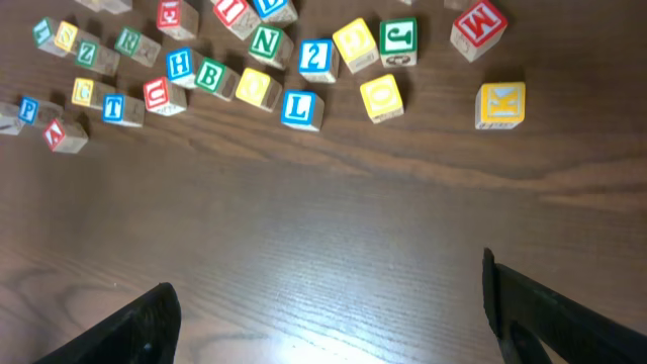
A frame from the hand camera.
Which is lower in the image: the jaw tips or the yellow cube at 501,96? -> the jaw tips
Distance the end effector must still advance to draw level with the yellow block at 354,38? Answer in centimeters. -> around 23.8 centimeters
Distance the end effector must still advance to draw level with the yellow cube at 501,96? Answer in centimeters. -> around 18.2 centimeters
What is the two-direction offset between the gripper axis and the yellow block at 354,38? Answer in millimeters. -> 28 millimeters to the right, then 65 millimeters up
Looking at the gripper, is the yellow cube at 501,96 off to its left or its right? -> right
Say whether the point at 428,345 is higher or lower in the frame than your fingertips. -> lower
